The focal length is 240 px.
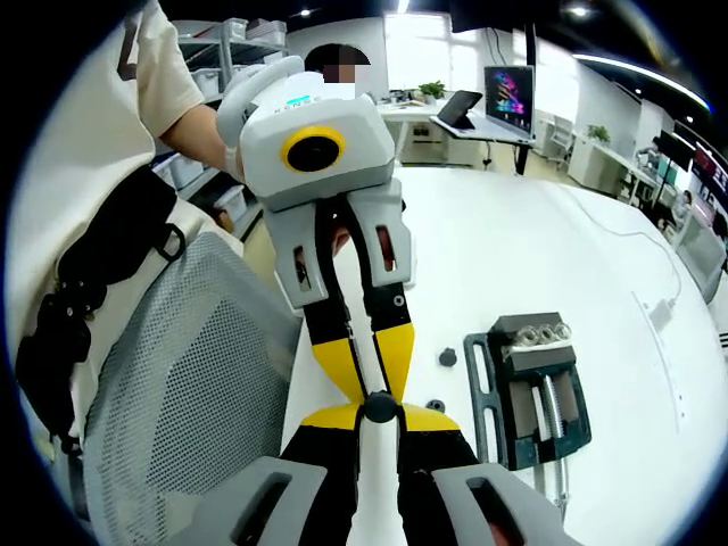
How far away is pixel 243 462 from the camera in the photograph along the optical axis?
6.66 inches

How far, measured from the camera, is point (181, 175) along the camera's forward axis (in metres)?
0.953

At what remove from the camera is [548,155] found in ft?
9.349

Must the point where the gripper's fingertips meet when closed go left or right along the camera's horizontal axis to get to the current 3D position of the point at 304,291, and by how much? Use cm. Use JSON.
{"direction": "left", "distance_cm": 4.2}

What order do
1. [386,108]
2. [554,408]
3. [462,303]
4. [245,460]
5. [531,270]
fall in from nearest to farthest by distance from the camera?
[554,408] < [245,460] < [462,303] < [531,270] < [386,108]

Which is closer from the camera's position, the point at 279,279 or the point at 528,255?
the point at 279,279

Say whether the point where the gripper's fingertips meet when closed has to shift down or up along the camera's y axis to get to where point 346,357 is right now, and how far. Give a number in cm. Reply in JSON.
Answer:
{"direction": "up", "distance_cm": 2.6}

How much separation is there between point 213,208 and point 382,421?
193.3cm

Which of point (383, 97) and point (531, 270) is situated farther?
point (383, 97)

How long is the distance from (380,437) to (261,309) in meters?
0.181

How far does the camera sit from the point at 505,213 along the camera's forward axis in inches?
16.14

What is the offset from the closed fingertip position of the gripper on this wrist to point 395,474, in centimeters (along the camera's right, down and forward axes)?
(1.3, 9.7, 3.6)

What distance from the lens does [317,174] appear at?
0.100m

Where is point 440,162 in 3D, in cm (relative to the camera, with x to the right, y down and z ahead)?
(79.1, -152.9, 253.9)

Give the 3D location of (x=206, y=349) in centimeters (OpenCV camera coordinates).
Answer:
(-15.9, 5.7, 18.2)

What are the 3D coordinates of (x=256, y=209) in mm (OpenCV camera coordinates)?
(-988, -664, 1767)

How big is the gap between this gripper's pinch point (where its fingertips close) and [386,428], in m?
0.092

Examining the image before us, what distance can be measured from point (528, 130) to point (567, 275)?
499 millimetres

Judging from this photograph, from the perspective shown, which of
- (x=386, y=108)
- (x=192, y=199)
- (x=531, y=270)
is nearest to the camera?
(x=531, y=270)

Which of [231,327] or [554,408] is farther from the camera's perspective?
[231,327]

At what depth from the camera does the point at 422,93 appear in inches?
86.99

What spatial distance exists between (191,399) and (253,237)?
190.7 cm

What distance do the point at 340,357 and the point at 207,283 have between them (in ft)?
0.541

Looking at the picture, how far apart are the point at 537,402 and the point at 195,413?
32.5 centimetres

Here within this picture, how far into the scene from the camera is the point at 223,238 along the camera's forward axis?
0.225 meters

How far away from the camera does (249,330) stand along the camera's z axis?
0.762ft

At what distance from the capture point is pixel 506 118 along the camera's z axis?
1.873 ft
